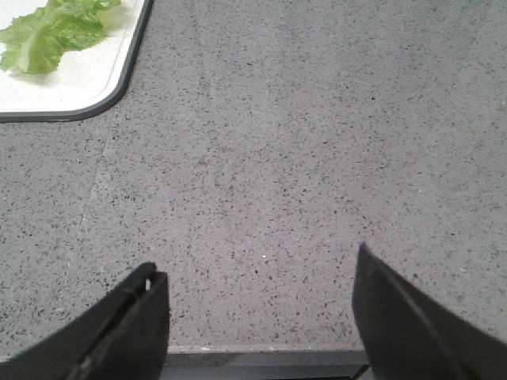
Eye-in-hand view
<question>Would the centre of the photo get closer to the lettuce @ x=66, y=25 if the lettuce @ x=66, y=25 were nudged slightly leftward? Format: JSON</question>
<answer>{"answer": "no"}</answer>
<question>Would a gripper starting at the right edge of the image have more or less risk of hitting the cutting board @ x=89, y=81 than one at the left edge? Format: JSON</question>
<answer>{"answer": "less"}</answer>
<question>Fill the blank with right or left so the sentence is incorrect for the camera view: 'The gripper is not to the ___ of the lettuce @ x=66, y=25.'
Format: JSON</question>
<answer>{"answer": "right"}</answer>
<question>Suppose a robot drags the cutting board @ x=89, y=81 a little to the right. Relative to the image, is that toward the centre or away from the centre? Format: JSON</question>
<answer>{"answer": "toward the centre"}</answer>
